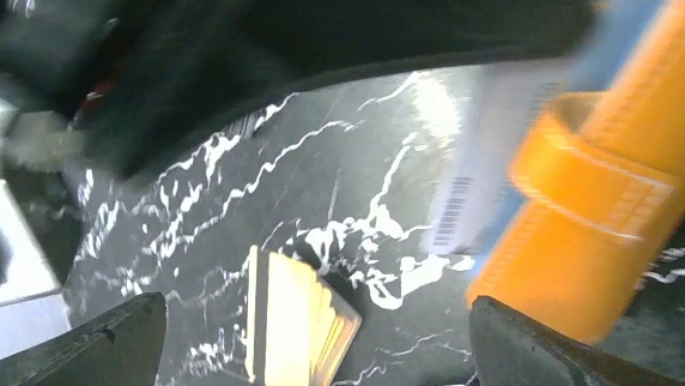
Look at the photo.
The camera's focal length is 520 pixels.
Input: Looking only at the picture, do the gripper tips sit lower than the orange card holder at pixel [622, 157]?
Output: Yes
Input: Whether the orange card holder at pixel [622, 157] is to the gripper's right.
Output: Yes
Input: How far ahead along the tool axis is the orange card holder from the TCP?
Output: Roughly 1.5cm
